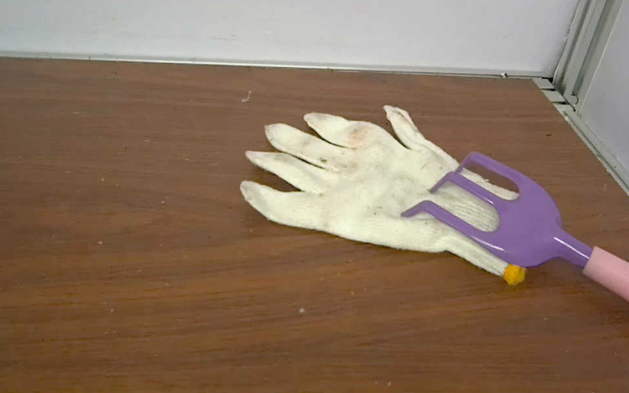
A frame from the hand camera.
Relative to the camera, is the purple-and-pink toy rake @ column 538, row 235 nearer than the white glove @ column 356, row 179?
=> yes
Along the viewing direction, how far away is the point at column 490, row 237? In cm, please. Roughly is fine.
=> 26 cm
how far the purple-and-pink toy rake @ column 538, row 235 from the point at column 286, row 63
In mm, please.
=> 310 mm
